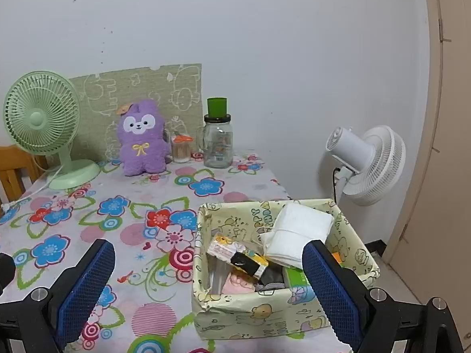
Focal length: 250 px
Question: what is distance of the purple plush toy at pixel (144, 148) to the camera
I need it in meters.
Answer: 0.646 meters

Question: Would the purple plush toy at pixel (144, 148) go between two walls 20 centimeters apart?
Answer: yep

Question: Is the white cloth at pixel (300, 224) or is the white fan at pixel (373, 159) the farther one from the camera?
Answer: the white fan

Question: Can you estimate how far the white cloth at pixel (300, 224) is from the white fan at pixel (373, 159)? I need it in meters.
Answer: 0.584 meters

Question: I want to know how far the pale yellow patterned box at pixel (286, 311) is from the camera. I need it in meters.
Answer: 0.205 meters

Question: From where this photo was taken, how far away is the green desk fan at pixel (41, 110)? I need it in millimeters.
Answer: 471 millimeters

